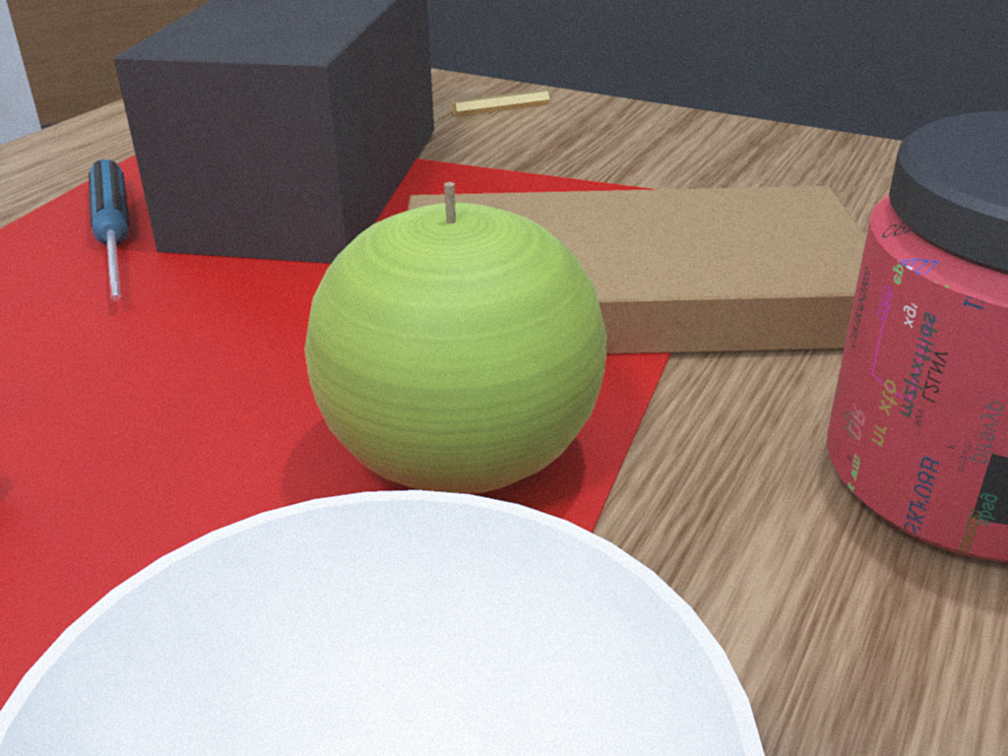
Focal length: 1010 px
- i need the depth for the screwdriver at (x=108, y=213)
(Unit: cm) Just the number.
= 41.5
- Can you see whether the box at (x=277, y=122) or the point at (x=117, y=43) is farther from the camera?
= point at (x=117, y=43)
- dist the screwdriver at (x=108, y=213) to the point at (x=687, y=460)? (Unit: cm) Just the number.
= 26.1
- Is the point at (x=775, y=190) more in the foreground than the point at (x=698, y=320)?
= Nope
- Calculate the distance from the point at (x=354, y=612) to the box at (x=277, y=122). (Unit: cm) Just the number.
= 21.9
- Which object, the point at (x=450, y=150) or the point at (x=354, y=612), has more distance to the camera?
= point at (x=450, y=150)
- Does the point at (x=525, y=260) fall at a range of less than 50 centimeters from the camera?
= Yep
